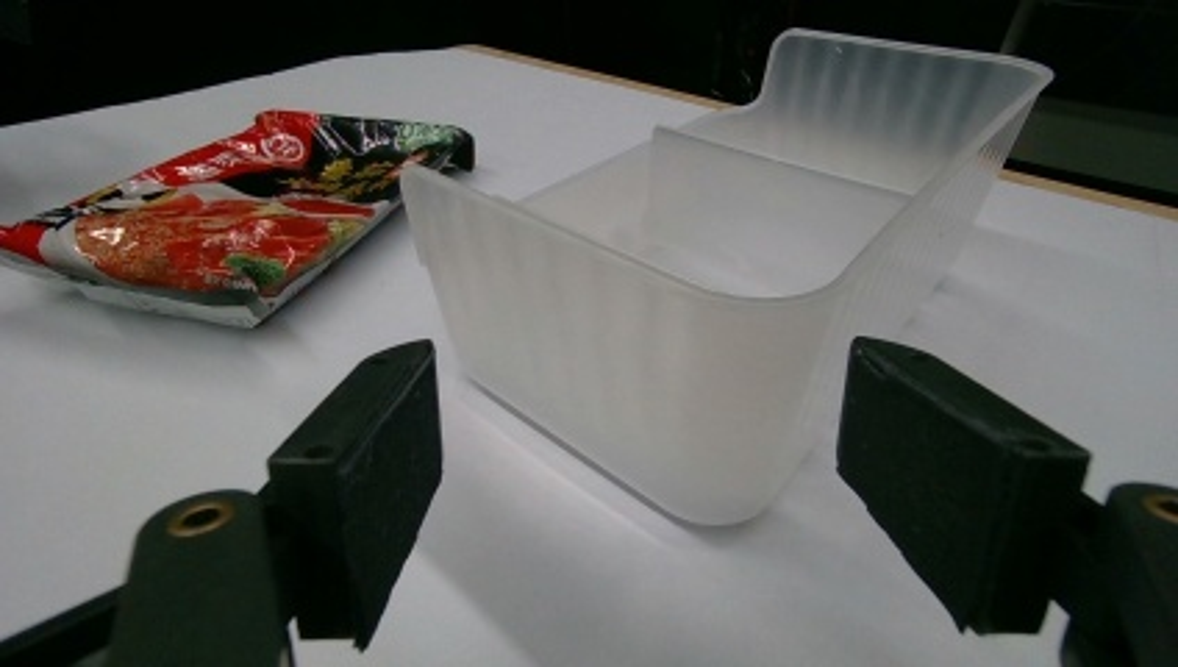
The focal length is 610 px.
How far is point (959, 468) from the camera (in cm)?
7.3
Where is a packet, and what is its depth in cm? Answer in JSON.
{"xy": [220, 220], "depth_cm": 26.2}
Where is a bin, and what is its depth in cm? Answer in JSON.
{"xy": [668, 346], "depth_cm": 13.4}
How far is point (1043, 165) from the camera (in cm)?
147.8
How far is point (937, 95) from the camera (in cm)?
26.9
